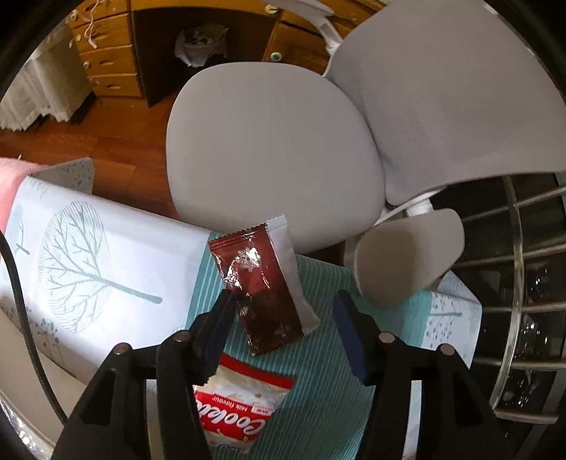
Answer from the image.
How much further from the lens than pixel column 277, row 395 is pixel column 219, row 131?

23.6 centimeters

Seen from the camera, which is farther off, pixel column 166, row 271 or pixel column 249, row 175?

Pixel column 249, row 175

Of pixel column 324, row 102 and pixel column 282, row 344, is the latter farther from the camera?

No

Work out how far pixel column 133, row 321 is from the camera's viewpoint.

11.5 centimeters

